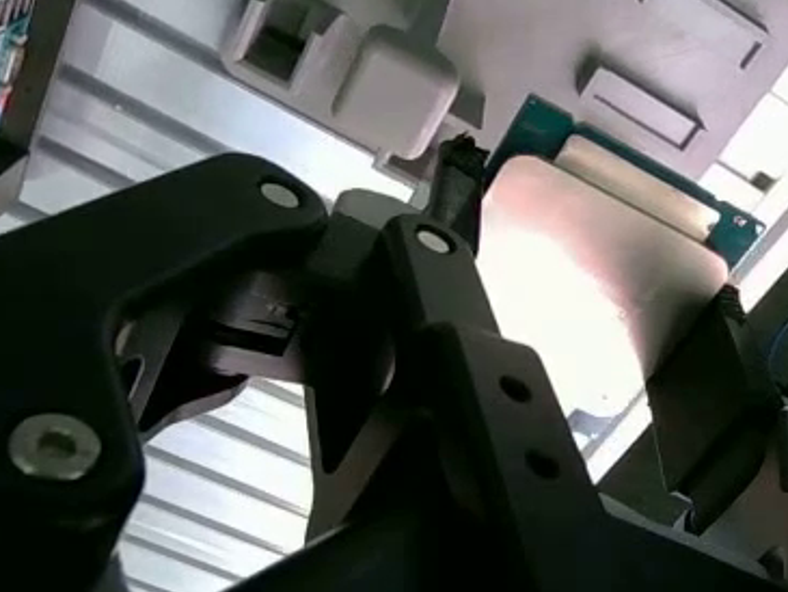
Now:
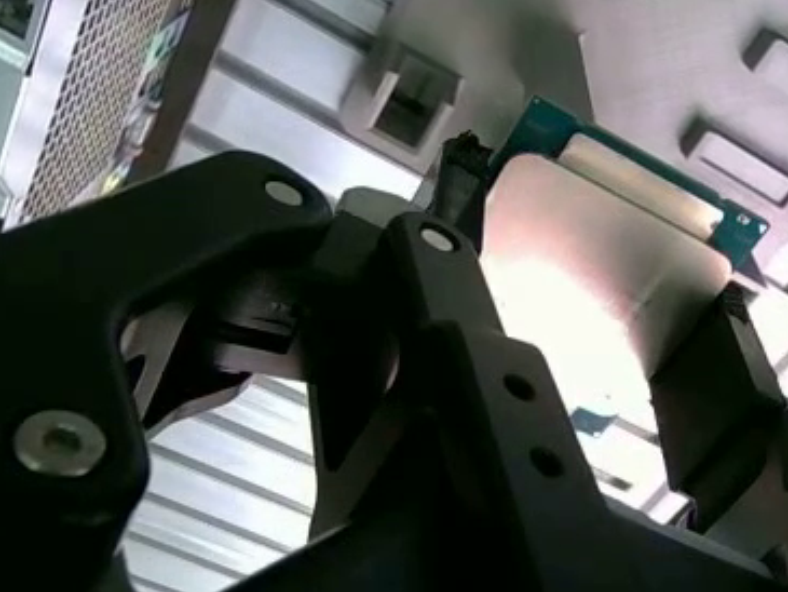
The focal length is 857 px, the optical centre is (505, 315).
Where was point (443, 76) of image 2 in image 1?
[320, 10]
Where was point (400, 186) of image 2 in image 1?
[289, 131]
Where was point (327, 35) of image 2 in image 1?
out of view
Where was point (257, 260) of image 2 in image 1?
on the gripper
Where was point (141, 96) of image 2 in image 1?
out of view
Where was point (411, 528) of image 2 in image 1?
on the gripper
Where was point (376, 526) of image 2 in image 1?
on the gripper
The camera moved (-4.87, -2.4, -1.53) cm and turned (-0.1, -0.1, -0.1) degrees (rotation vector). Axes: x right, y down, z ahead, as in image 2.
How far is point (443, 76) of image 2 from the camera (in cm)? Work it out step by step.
In image 1: (320, 10)
Lens distortion: small
Corrected for the turn = (320, 10) rotated by (0.1, 0.1, 0.1) degrees = (322, 8)
Disparity in x = 322 - 443 = -121 px
Pixels from centre = 322 - 505 = -183 px
Depth = (focal length · move right - pixels from centre · move ahead) / disparity = (857 · (-4.87) - (-183) · (-1.53)) / (-121) = (-4173.59 - 279.99) / (-121) = -4453.58 / (-121) = 36.8 cm
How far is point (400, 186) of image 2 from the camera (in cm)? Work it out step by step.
In image 1: (289, 131)
Lens distortion: small
Corrected for the turn = (289, 131) rotated by (0.1, 0.1, 0.1) degrees = (291, 129)
Disparity in x = 291 - 400 = -109 px
Pixels from centre = 291 - 505 = -214 px
Depth = (focal length · move right - pixels from centre · move ahead) / disparity = (857 · (-4.87) - (-214) · (-1.53)) / (-109) = (-4173.59 - 327.42) / (-109) = -4501.01 / (-109) = 41.3 cm
